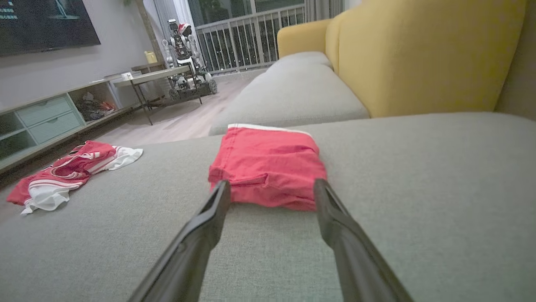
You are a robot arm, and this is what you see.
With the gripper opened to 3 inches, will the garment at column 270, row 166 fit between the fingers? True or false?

false

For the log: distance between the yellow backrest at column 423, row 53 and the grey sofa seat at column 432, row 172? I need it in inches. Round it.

around 16 inches

